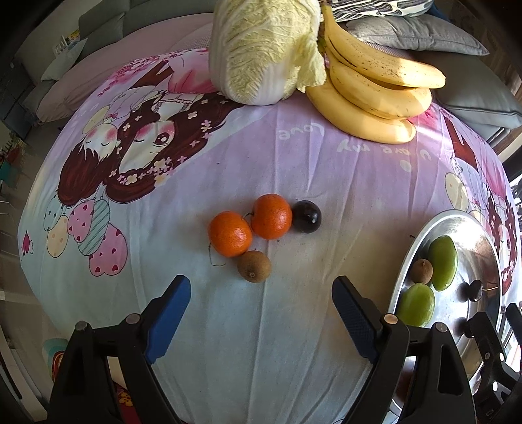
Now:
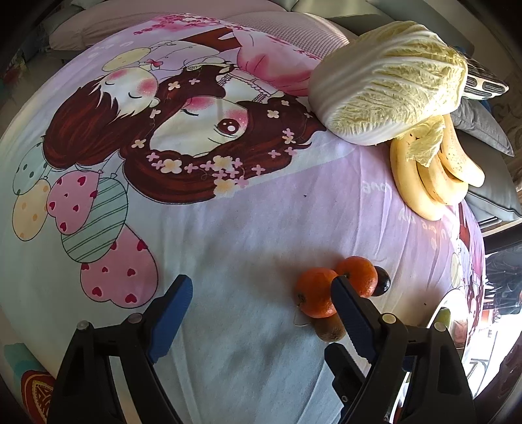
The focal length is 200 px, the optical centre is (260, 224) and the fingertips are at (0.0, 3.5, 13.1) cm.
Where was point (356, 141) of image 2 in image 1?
[264, 101]
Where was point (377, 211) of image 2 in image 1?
[302, 150]
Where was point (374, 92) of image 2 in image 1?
[234, 58]
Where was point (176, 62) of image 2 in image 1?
[125, 109]
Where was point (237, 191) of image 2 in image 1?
[168, 178]
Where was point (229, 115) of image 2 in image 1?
[162, 130]
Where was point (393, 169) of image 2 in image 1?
[317, 108]
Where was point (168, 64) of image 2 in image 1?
[121, 113]
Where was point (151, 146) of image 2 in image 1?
[119, 172]
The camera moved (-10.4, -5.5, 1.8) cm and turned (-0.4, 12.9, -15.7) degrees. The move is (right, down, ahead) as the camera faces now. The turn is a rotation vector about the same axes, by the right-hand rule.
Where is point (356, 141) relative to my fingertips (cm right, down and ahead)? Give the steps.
In image 1: (264, 101)
Lens distortion: too large to triangulate
Estimated depth: about 18.6 cm
Right of the camera: about 10.5 cm
Down from the camera: about -9.1 cm
Offset = (right, down, depth) - fingertips = (10.5, -9.1, 18.6) - (0.0, 3.5, 13.1) = (10.5, -12.6, 5.5) cm
Is that point where the fingertips would close? no
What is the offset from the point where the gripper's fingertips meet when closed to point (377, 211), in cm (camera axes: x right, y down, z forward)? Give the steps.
In image 1: (302, 150)
Lens distortion: too large to triangulate
Estimated depth: about 18.4 cm
Right of the camera: about 12.4 cm
Down from the camera: about -1.4 cm
Offset = (right, down, depth) - fingertips = (12.4, -1.4, 18.4) - (0.0, 3.5, 13.1) = (12.4, -4.9, 5.3) cm
Is that point where the fingertips would close? no
